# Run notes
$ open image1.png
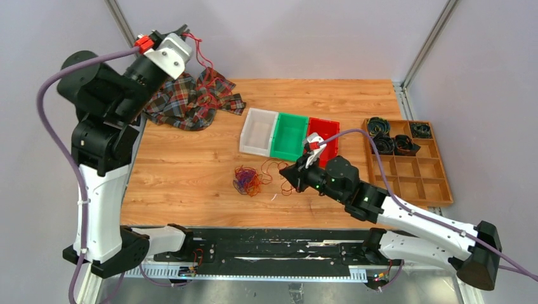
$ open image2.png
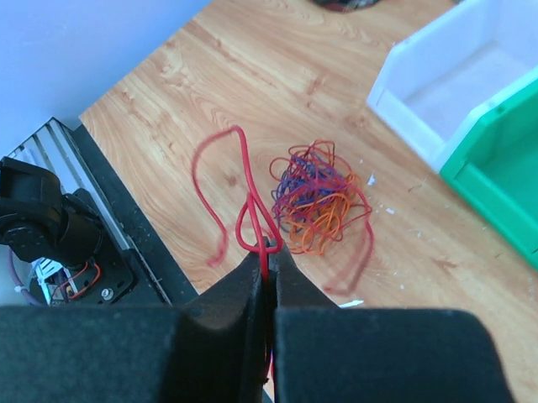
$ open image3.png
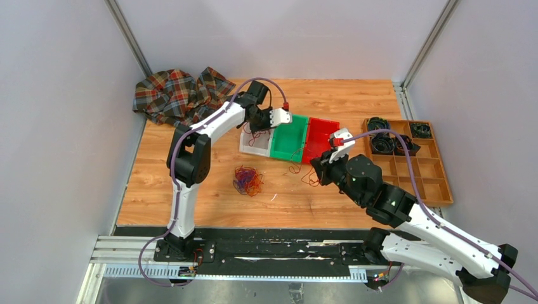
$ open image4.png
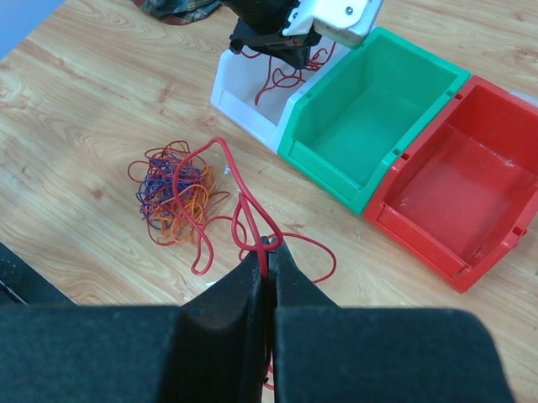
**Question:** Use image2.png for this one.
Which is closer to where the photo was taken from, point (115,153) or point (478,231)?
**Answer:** Point (478,231).

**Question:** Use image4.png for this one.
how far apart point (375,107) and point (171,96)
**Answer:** 287mm.

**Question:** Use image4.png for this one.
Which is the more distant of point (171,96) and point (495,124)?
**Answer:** Point (171,96).

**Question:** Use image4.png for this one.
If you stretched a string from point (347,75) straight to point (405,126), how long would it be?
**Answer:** 97mm.

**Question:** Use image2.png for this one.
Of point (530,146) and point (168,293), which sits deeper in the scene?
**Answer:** Point (168,293).

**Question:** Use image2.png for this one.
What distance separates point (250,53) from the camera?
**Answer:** 559mm.

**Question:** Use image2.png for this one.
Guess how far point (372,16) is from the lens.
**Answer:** 503mm.

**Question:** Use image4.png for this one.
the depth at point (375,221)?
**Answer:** 361mm.

